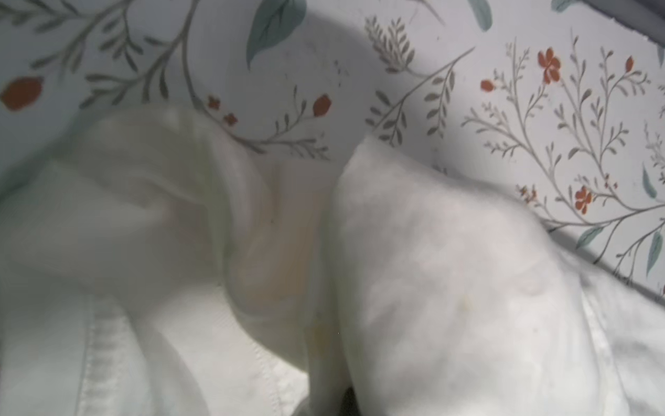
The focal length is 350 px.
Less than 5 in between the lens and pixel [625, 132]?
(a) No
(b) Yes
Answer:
(a) No
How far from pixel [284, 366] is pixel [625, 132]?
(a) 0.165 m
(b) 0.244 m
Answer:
(b) 0.244 m
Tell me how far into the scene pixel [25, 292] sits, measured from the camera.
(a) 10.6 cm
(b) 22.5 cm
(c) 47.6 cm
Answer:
(a) 10.6 cm
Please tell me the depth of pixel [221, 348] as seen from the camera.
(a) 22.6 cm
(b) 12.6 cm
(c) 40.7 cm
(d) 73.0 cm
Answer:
(b) 12.6 cm
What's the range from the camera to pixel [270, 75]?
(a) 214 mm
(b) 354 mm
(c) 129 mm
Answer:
(c) 129 mm
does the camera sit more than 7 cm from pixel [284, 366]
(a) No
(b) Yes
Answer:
(b) Yes
